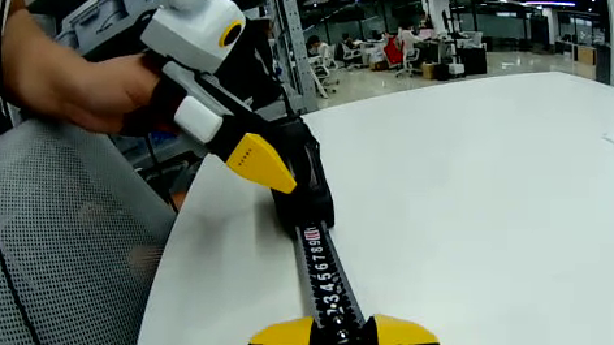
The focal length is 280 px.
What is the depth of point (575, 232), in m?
0.156
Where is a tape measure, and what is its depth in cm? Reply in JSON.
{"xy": [336, 311], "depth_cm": 12.4}
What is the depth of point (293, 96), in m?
1.019
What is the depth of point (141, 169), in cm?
90.8
